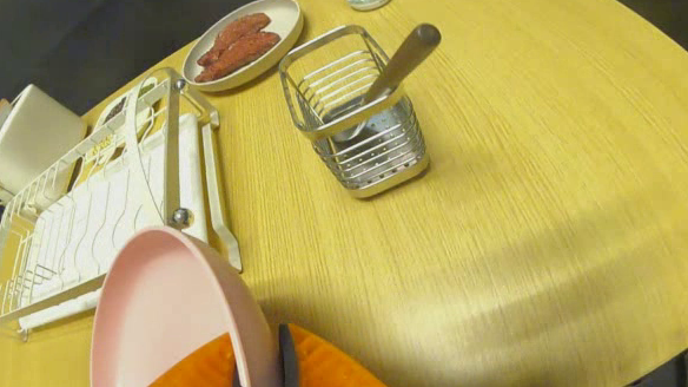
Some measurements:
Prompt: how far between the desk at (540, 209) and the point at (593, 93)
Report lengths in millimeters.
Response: That's roughly 128 mm.

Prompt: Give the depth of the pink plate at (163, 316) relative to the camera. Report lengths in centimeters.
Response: Approximately 19.8 cm.

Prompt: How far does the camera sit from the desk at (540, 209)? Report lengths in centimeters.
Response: Roughly 22.6 cm.

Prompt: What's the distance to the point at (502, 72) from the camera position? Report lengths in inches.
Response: Somewhere near 12.1 in.

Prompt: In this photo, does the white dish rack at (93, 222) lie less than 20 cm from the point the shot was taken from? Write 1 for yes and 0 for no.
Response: 0

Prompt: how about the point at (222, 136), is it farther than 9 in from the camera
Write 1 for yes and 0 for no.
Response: 1

